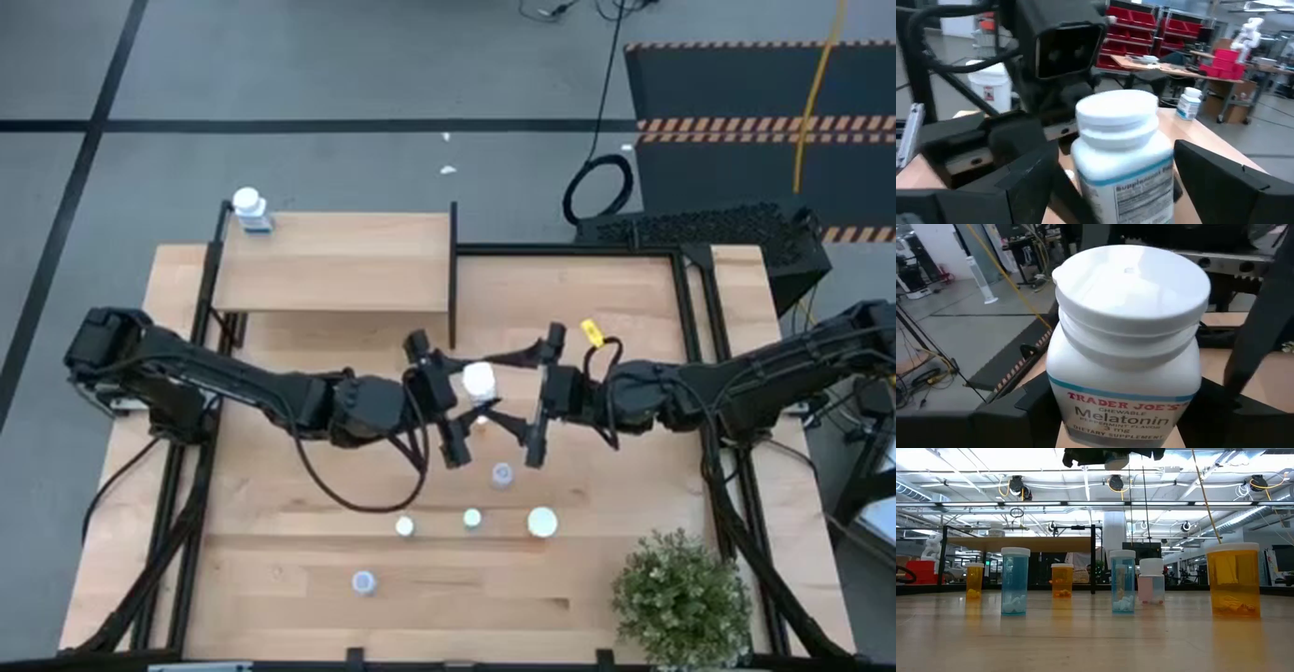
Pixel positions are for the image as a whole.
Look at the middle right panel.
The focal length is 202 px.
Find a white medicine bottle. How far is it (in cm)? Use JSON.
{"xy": [1127, 342], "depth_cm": 5.3}
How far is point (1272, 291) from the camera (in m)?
0.06
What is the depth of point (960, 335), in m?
3.11
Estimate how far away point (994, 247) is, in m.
4.89
